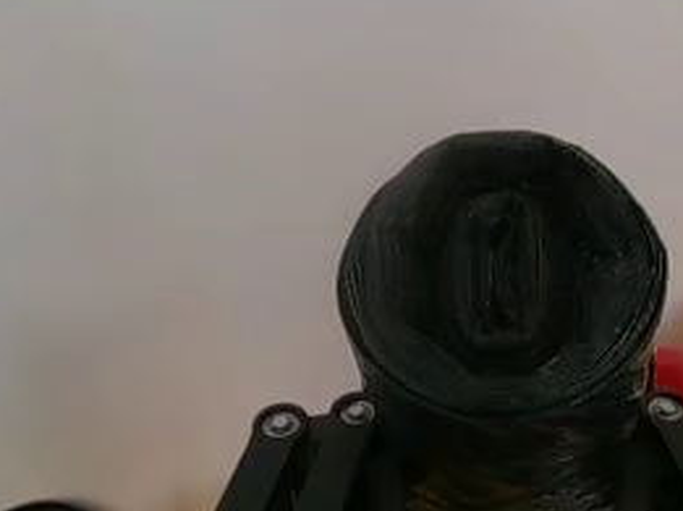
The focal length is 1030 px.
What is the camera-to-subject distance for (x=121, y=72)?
1.000 ft

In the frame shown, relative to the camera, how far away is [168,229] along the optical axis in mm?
340

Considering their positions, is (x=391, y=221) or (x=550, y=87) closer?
(x=391, y=221)

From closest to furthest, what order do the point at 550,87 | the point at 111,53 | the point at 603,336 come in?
the point at 603,336
the point at 111,53
the point at 550,87

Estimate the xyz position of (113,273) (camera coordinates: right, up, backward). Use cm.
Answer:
(-7.1, -0.6, -34.1)

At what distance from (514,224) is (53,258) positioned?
22.7 cm

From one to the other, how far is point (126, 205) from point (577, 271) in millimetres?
223

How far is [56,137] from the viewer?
30.8 cm

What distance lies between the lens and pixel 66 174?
31.5 cm

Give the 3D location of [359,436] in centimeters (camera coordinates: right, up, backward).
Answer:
(0.3, -2.6, -15.1)

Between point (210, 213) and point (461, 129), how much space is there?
0.091 m

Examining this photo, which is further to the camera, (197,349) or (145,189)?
(197,349)

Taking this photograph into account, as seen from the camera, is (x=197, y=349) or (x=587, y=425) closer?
(x=587, y=425)

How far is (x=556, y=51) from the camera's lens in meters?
0.358

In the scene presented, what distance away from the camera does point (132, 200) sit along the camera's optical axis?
12.93 inches

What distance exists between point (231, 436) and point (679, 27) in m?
0.228

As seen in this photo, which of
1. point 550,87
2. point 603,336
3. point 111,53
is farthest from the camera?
point 550,87

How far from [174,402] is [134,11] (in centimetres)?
14.6

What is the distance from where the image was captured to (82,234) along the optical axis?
32.9 cm

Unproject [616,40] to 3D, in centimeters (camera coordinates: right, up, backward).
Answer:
(10.0, 7.9, -36.5)

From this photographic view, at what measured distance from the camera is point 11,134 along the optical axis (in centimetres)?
30.3

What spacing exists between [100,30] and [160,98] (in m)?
0.028

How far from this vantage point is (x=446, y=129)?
0.359 metres
